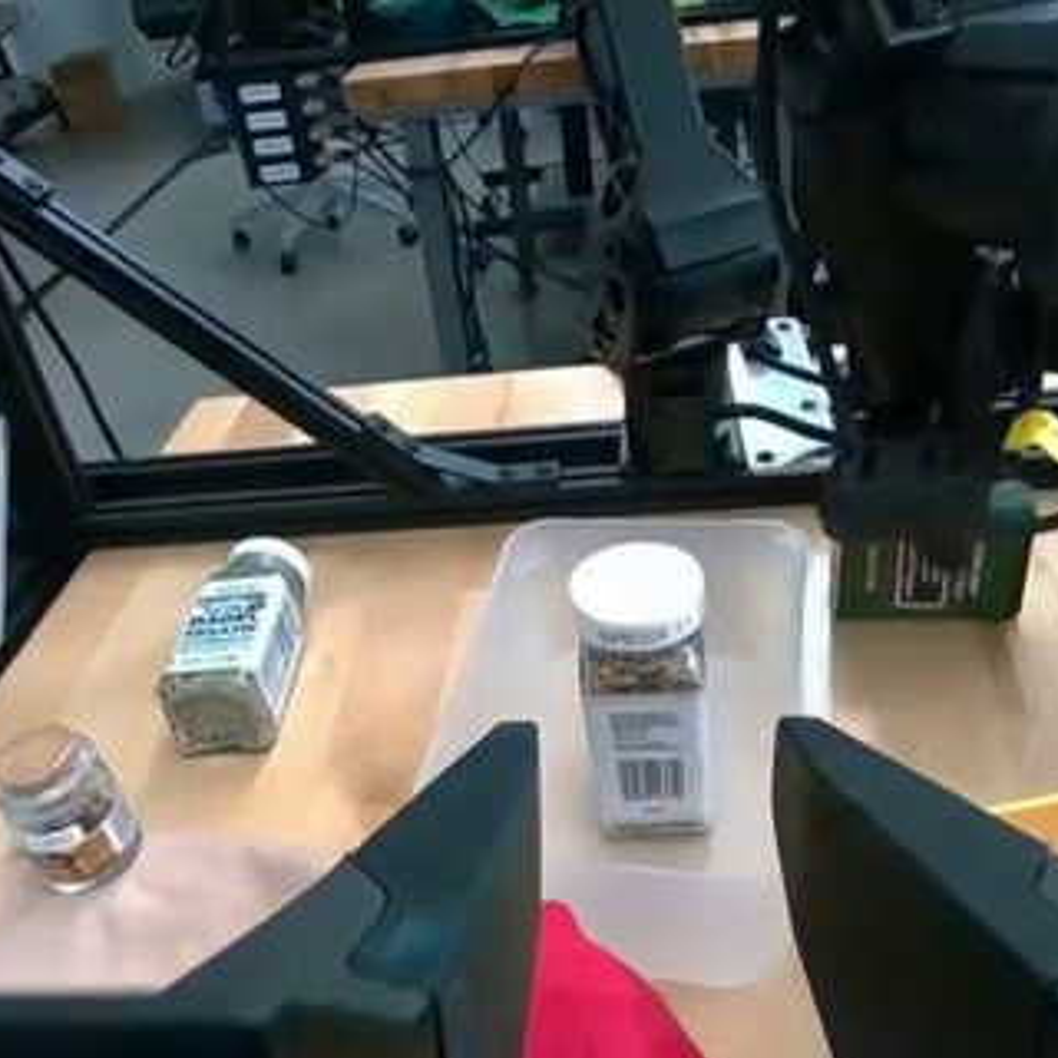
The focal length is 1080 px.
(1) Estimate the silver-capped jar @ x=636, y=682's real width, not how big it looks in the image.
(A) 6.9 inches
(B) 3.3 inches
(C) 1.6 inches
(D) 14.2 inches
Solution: C
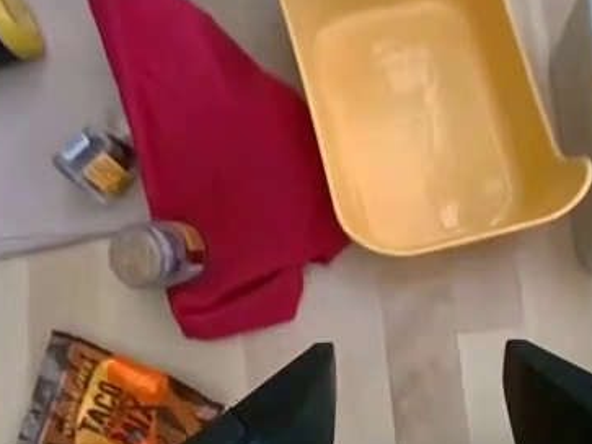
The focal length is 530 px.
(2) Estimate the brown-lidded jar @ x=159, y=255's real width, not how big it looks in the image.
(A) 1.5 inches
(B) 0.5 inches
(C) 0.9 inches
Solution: A
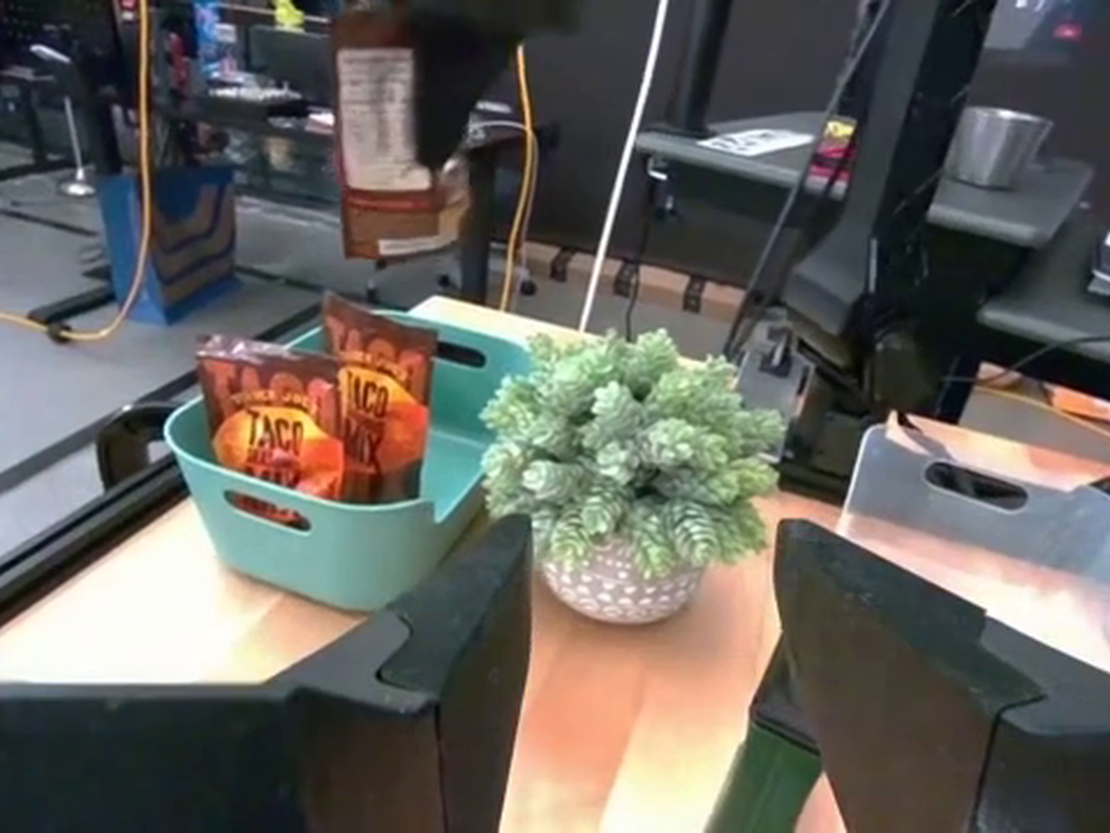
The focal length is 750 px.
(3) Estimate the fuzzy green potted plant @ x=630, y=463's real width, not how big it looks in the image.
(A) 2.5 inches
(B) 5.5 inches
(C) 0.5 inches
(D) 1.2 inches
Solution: B
